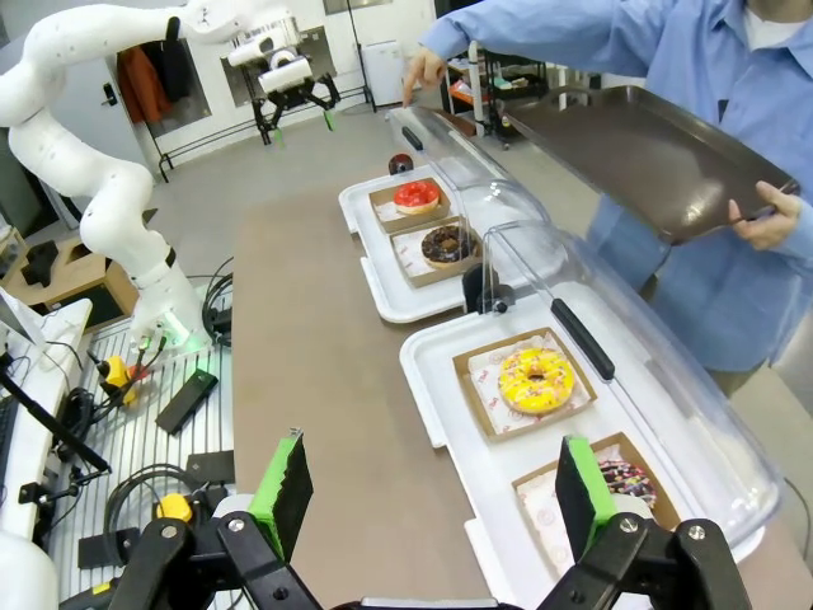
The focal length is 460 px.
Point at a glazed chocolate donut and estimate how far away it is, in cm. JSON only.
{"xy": [450, 244], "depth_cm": 76.8}
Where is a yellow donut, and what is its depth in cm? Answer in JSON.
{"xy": [537, 378], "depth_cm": 55.1}
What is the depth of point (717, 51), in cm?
44.5
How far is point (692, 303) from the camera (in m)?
0.587
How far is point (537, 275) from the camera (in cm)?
45.0
